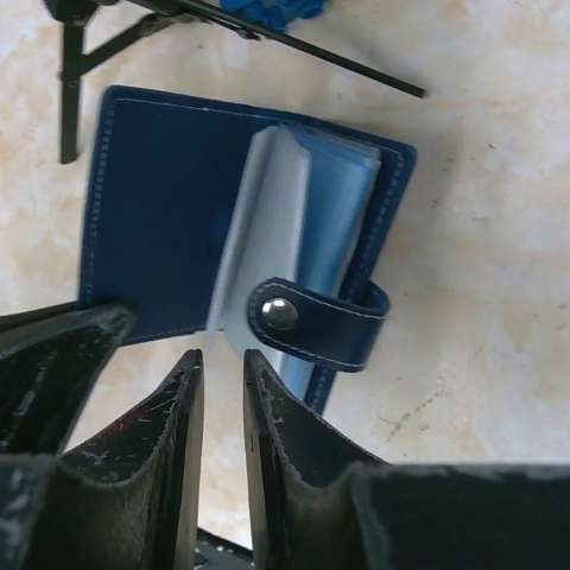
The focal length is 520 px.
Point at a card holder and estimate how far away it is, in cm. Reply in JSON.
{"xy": [246, 195], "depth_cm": 19.4}
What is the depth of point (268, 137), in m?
0.188
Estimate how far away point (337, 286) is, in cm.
16.2
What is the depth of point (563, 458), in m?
0.181
